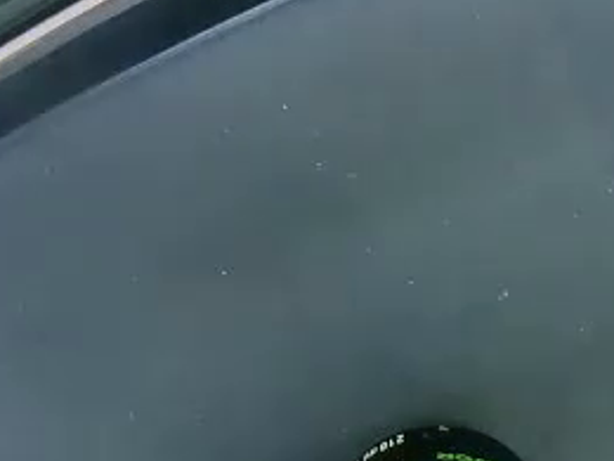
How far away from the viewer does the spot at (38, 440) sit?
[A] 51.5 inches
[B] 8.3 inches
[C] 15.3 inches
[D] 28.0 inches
B
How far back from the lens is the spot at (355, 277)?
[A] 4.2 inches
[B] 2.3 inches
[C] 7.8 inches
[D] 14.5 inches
C
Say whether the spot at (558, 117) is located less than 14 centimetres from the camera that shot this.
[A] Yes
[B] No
B
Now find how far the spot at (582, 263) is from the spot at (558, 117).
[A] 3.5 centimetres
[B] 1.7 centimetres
A
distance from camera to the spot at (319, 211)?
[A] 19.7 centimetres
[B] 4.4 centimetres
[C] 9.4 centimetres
A
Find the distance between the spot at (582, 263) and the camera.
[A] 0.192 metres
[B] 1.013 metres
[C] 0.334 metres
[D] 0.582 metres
A
